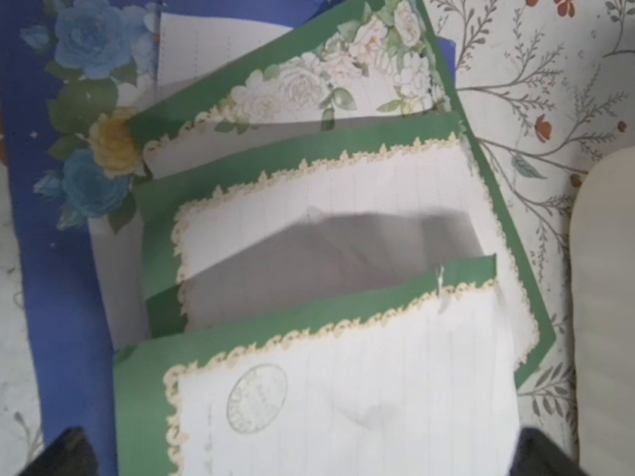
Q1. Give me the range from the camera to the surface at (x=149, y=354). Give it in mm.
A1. Roughly 133 mm from the viewpoint.

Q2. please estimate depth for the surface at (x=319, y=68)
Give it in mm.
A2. Its depth is about 159 mm.

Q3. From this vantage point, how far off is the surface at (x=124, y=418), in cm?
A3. About 14 cm.

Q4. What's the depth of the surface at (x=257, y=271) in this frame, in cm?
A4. Roughly 15 cm from the viewpoint.

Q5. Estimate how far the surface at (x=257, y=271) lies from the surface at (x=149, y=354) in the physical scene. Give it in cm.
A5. Straight line: 4 cm.

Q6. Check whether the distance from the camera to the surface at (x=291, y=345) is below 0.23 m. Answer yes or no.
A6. yes

